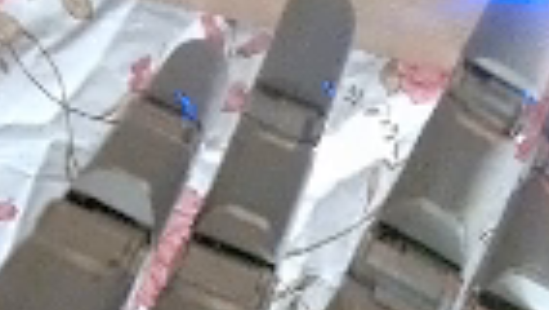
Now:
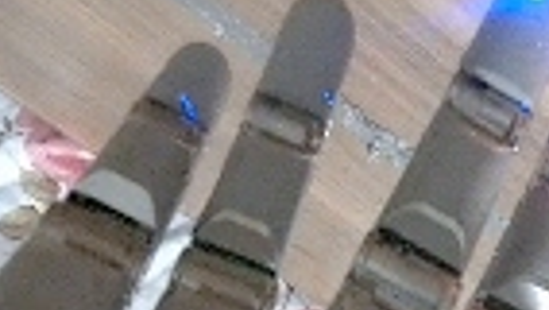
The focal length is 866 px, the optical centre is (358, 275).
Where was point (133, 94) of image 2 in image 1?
out of view
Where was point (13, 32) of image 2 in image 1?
out of view
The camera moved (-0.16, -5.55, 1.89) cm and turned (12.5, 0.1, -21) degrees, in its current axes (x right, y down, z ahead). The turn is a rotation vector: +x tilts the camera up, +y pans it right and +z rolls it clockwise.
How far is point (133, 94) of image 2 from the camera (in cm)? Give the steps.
Match in image 1: out of view, so can't triangulate
Estimated depth ~ 37.8 cm
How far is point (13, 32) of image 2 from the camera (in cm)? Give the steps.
Match in image 1: out of view, so can't triangulate
Estimated depth ~ 38.5 cm
